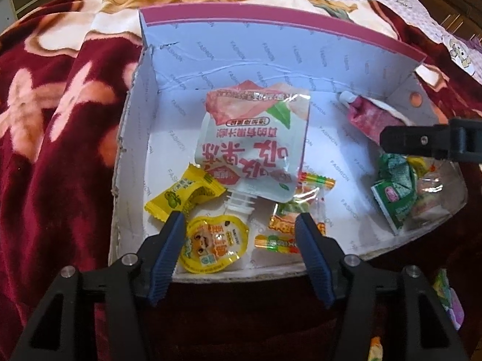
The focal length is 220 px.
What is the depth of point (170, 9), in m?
0.127
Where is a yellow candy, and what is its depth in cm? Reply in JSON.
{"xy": [183, 197], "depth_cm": 13.5}
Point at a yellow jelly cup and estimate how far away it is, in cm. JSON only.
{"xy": [211, 244], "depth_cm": 12.3}
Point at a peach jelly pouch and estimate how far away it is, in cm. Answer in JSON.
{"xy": [252, 143], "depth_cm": 13.2}
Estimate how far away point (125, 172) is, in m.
0.117
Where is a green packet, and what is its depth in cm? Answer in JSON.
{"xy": [394, 197], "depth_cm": 14.0}
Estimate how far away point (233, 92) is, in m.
0.145
